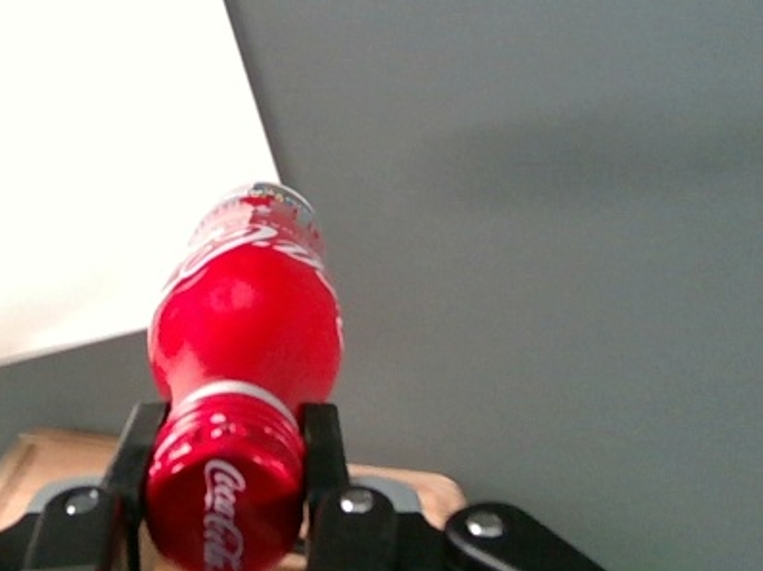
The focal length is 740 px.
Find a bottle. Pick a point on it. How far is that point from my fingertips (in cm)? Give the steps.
Where the fingertips would meet: at (226, 444), depth ~ 15.5 cm
Bottle: at (246, 322), depth ~ 15.9 cm
Ahead = object depth - fingertip depth = 15.9 - 15.5 = 0.4 cm
Right of the fingertips ~ 0.4 cm
Down from the fingertips ~ -2.5 cm
Total distance = sqrt(ahead**2 + right**2 + down**2) = sqrt(0.4**2 + 0.4**2 + (-2.5)**2) = 2.6 cm
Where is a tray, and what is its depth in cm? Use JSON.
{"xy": [18, 171], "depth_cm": 49.6}
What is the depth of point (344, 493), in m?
0.110
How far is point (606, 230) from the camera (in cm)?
49.5
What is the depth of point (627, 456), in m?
0.545
